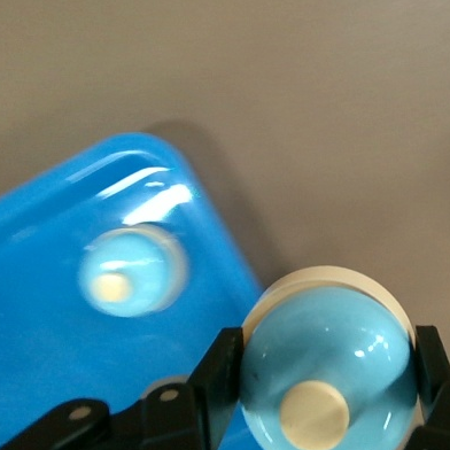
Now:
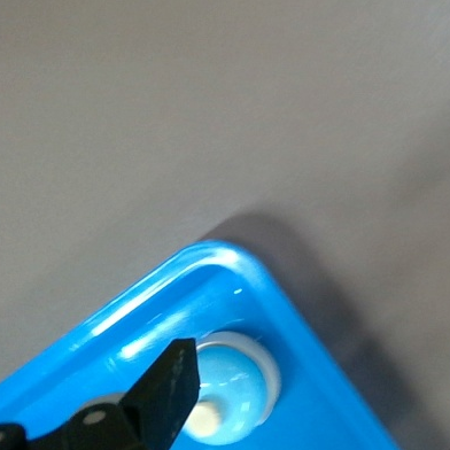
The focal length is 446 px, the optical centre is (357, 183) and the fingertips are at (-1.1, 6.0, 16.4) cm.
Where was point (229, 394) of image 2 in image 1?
[136, 272]
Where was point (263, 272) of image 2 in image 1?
[183, 164]
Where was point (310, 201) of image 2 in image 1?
[233, 128]
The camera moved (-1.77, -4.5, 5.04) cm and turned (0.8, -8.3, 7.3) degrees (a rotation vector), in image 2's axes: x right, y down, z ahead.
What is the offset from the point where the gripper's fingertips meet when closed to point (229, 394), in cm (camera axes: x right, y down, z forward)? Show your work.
In image 1: (136, 272)
Lens distortion: small
Without the rotation = (136, 272) rotated by (-0.8, 8.3, -7.3) degrees = (223, 295)
Shift in y = 295 - 394 = -99 px
Pixels from centre = 295 - 183 = 112 px
Depth = (focal length * move down - pixels from centre * move ahead) / shift = (446 * (-4.5) - 112 * 5.04) / (-99) = (-2007 - 564.48) / (-99) = -2571.48 / (-99) = 26.0 cm
Right of the camera = (x - centre x) * depth / focal length = (229 - 357) * 26.0 / 446 = -7.5 cm
Down from the camera = (y - centre y) * depth / focal length = (394 - 183) * 26.0 / 446 = 12.3 cm
From the fingertips = (right, down, depth) - fingertips = (-7.5, 12.3, 26.0) - (-1.1, 6.0, 16.4) = (-6.4, 6.3, 9.6) cm
Between the fingers? no
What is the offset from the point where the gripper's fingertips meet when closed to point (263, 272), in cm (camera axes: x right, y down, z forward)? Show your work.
In image 1: (183, 164)
Lens distortion: small
Without the rotation = (183, 164) rotated by (-0.8, 8.3, -7.3) degrees = (253, 188)
Shift in y = 188 - 272 = -84 px
Pixels from centre = 188 - 183 = 5 px
Depth = (focal length * move down - pixels from centre * move ahead) / shift = (446 * (-4.5) - 5 * 5.04) / (-84) = (-2007 - 25.2) / (-84) = -2032.2 / (-84) = 24.2 cm
Right of the camera = (x - centre x) * depth / focal length = (263 - 357) * 24.2 / 446 = -5.1 cm
Down from the camera = (y - centre y) * depth / focal length = (272 - 183) * 24.2 / 446 = 4.8 cm
From the fingertips = (right, down, depth) - fingertips = (-5.1, 4.8, 24.2) - (-1.1, 6.0, 16.4) = (-4.0, -1.2, 7.8) cm
Between the fingers? no
